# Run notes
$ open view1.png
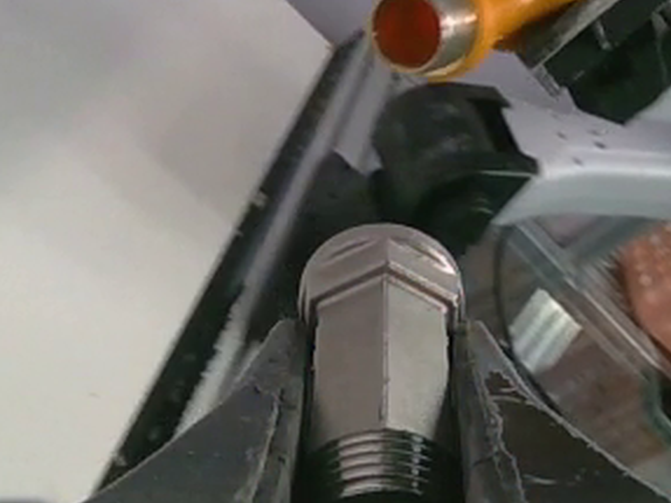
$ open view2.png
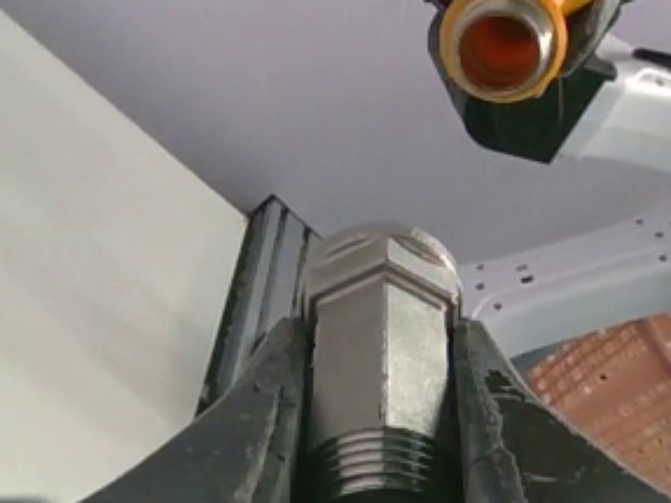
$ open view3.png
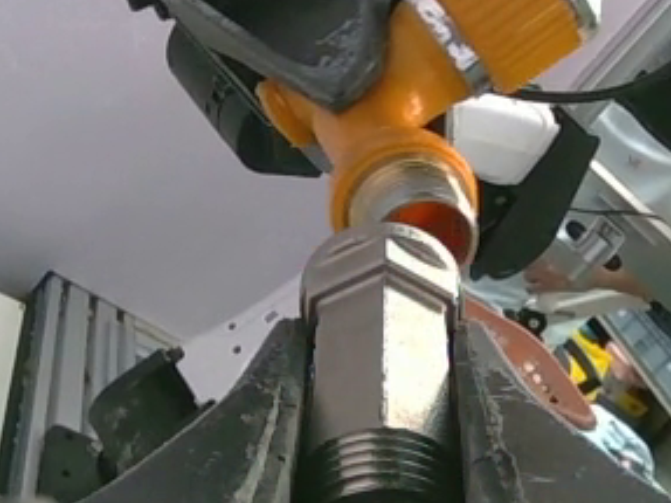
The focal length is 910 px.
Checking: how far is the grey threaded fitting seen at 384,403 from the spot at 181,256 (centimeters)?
79.9

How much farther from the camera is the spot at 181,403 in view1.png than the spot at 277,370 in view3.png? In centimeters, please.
32.2

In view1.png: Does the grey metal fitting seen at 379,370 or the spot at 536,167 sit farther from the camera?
spot at 536,167

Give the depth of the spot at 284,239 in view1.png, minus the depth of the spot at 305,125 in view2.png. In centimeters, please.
-29.6

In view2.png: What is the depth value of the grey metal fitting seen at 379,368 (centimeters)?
11.5

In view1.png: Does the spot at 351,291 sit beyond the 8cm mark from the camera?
Yep.

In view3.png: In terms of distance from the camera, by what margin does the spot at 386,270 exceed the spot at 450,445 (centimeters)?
2.3

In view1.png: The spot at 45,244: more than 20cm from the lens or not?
Yep.

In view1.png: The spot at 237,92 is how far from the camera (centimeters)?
62.2

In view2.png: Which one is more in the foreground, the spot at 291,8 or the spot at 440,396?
spot at 440,396

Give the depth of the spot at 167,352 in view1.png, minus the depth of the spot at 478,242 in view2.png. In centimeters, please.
-46.5

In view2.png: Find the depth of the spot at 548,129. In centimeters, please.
43.1

